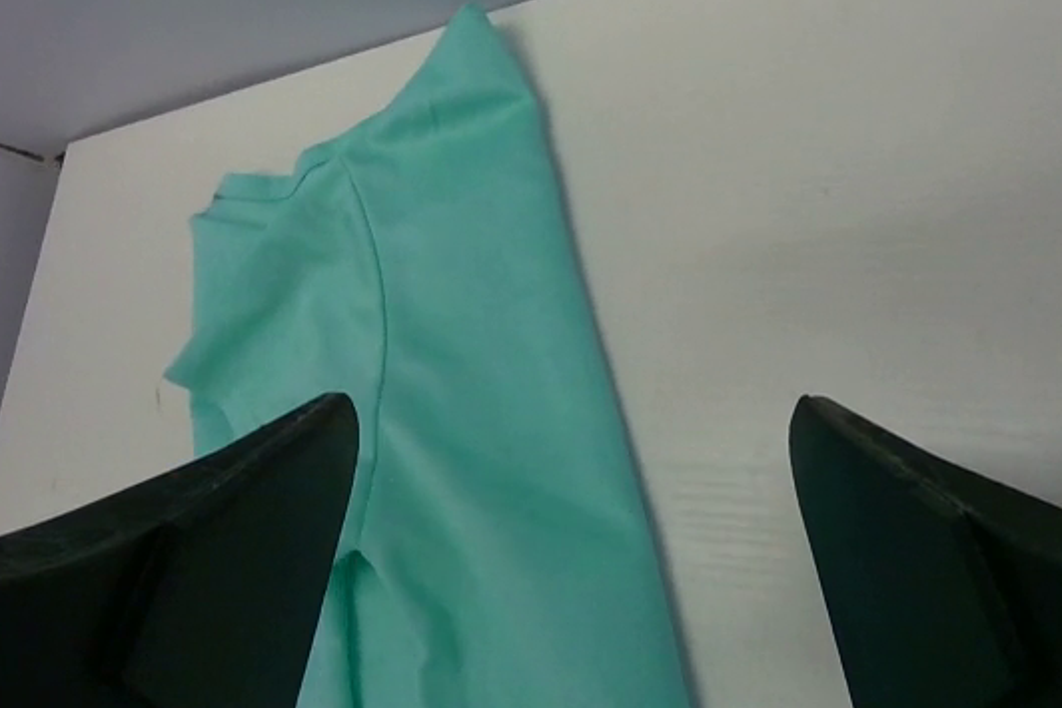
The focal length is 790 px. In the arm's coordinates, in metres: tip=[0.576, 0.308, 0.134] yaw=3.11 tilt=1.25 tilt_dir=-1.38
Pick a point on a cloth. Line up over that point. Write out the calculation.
Cloth: pixel (494, 641)
Going straight down, the gripper lands at: (769, 459)
Gap right in the image ≈ -0.103 m
Gap up in the image ≈ -0.057 m
Image right, in the arm's axes = (cos(yaw), sin(yaw)) = (cos(3.11), sin(3.11)) = (-1.000, 0.032)
Image up, in the arm's axes = (-sin(yaw), cos(yaw)) = (-0.032, -1.000)
Move = gap right × image right + gap up × image up = -0.103 × (-1.000, 0.032) + (-0.057) × (-0.032, -1.000) = (0.105, 0.054) m
Goal = tip + move = (0.576, 0.308) + (0.105, 0.054) = (0.681, 0.362) m
Length of the move = √(0.105² + 0.054²) = 0.118 m
Already lined up (within 0.02 m)? 0.118 ≥ 0.02, so no
